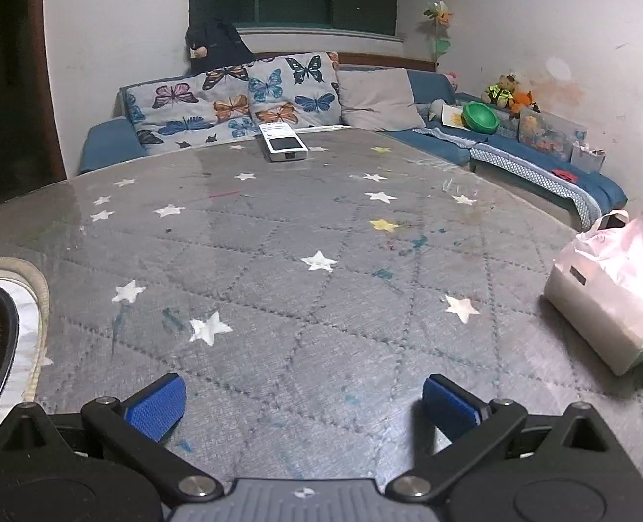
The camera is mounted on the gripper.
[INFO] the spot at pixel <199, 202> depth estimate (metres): 0.311
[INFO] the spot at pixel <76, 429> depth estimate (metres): 0.070
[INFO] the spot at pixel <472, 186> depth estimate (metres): 0.371
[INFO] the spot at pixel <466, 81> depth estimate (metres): 2.615
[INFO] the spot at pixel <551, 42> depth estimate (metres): 1.848
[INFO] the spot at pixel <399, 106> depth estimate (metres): 2.184
